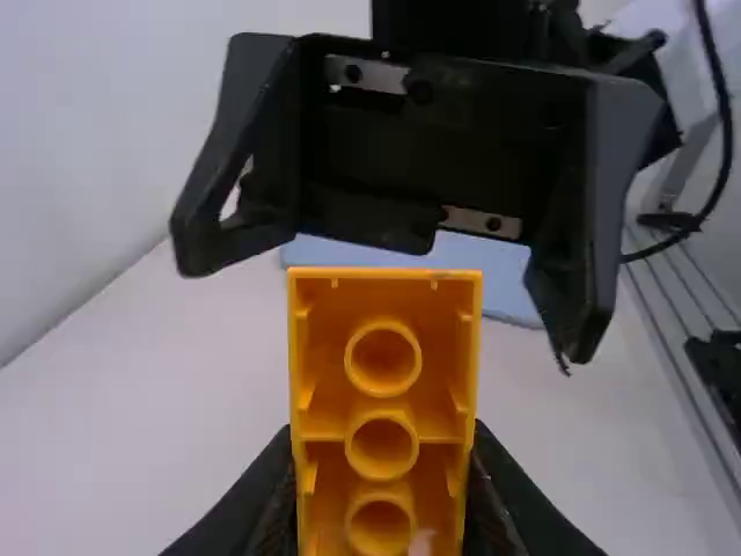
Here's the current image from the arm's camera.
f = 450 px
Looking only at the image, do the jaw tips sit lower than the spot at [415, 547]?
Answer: nope
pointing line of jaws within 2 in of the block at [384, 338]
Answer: yep
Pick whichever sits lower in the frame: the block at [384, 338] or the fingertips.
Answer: the fingertips
